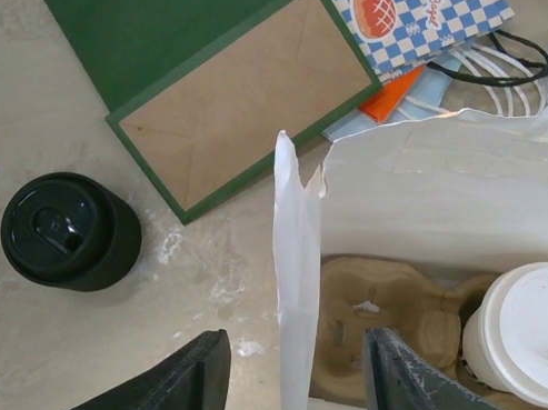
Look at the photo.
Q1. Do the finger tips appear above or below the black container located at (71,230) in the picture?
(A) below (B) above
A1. (A) below

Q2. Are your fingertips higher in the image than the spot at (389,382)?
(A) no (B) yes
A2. (B) yes

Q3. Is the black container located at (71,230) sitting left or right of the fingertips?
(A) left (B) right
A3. (A) left

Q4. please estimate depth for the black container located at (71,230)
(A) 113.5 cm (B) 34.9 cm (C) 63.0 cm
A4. (B) 34.9 cm

